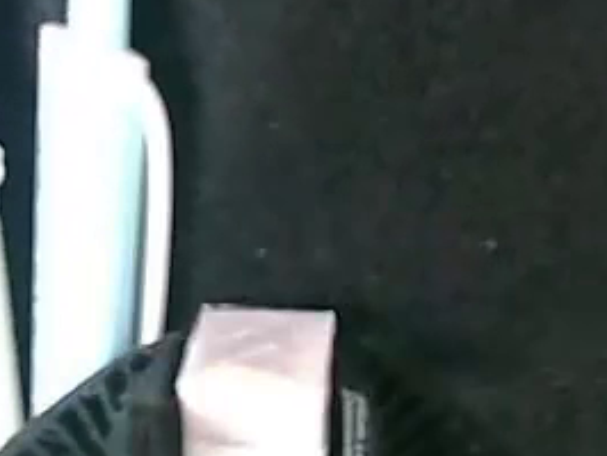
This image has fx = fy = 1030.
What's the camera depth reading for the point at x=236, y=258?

12.4 cm.

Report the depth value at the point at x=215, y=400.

11.4 cm.

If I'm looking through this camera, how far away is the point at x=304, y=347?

11.9 cm.

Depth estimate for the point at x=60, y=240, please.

12.1 cm.

